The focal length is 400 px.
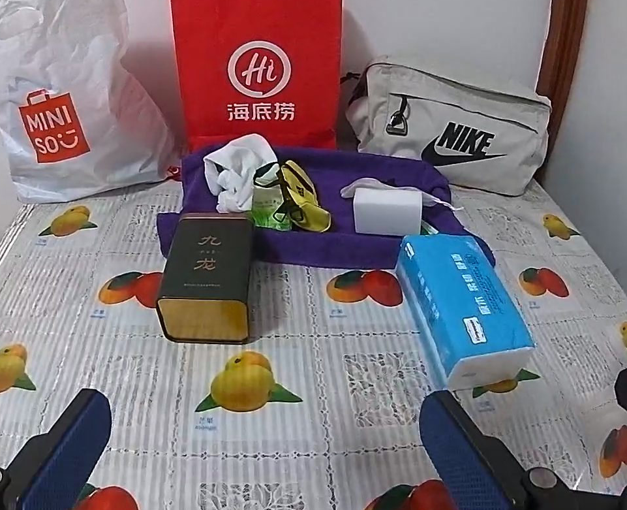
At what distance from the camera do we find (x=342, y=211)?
0.525 m

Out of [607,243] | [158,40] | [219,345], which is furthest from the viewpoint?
[607,243]

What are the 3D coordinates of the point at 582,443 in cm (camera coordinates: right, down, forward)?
(26.9, 17.2, 29.2)

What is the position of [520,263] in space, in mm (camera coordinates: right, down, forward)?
(279, 7, 487)

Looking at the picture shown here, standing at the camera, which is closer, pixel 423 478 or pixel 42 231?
pixel 423 478

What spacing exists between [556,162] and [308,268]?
67.3 cm

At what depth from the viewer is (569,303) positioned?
44.0cm

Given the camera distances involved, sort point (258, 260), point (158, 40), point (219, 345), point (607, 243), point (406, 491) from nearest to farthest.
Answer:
point (406, 491)
point (219, 345)
point (258, 260)
point (158, 40)
point (607, 243)

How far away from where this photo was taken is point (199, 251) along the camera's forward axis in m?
0.358

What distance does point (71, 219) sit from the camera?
0.479 m

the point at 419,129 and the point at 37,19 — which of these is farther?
the point at 419,129

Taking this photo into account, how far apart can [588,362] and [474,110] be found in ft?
1.316

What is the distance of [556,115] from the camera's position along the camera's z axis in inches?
28.24

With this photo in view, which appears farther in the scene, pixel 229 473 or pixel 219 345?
pixel 219 345

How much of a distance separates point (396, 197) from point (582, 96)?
0.569 metres

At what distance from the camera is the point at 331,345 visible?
370 millimetres

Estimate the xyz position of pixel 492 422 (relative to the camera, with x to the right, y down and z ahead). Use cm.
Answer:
(16.5, 14.5, 31.2)

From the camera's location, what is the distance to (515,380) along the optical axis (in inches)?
13.79

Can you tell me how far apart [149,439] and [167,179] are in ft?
1.320

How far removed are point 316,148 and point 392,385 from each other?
0.383m

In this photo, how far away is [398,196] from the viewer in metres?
0.458

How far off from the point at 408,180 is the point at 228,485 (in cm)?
48.4

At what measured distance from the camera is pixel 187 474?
26.0cm
